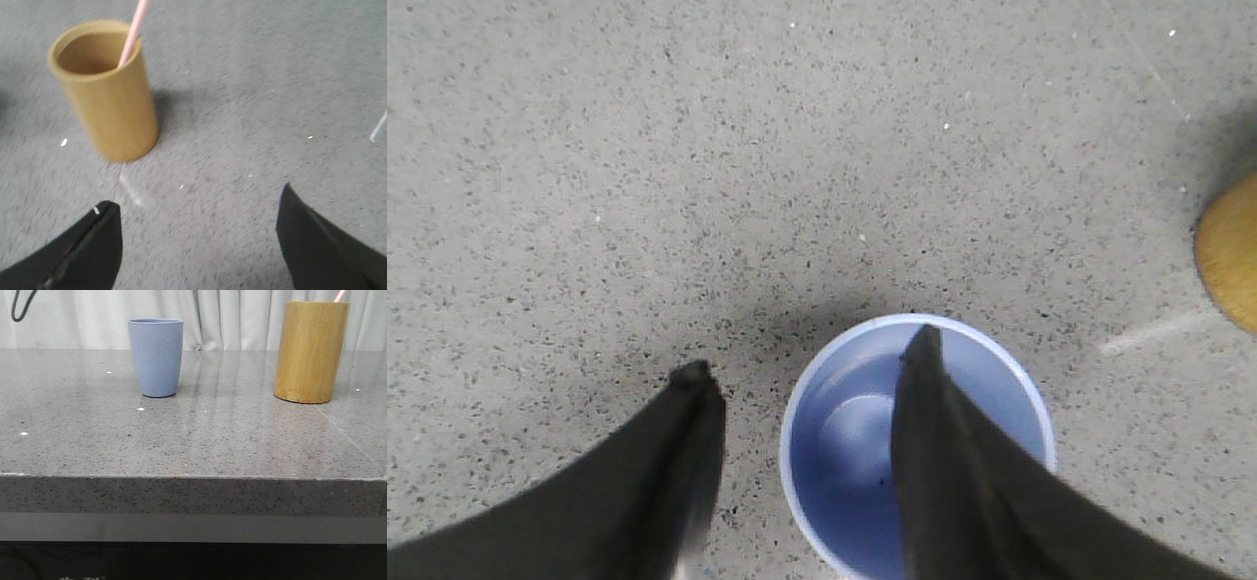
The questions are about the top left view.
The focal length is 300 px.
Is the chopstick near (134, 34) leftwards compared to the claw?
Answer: yes
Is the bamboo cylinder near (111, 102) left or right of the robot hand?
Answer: left
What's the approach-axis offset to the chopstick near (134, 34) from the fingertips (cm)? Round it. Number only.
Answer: 18
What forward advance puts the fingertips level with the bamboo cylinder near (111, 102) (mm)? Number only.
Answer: 165
